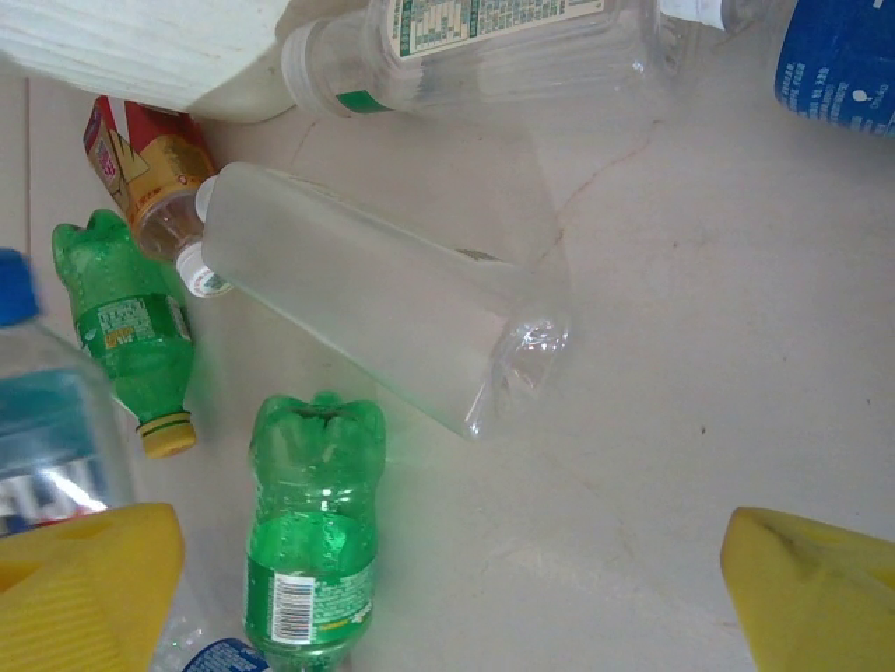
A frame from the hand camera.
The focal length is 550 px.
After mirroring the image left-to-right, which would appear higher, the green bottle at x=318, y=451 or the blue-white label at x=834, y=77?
the blue-white label
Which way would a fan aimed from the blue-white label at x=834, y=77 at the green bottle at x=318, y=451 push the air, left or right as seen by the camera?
left
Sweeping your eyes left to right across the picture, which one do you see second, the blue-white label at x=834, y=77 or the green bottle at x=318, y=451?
the blue-white label
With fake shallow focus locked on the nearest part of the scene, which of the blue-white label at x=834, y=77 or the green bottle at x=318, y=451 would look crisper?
the blue-white label
